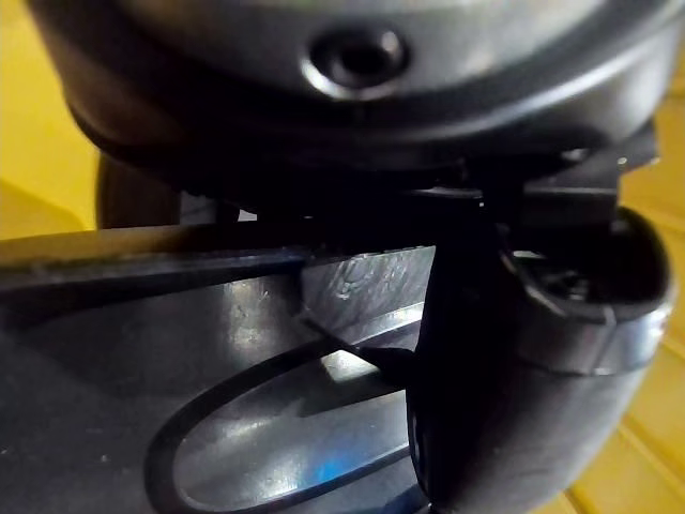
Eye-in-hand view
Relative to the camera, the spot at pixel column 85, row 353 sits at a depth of 6.0 centimeters.
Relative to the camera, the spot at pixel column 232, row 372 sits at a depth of 7.5 centimeters.
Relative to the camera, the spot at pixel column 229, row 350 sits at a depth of 7.2 centimeters.
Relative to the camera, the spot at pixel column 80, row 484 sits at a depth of 6.9 centimeters.
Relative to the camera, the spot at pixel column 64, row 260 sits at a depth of 5.4 centimeters.
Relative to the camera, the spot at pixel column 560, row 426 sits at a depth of 5.9 centimeters.
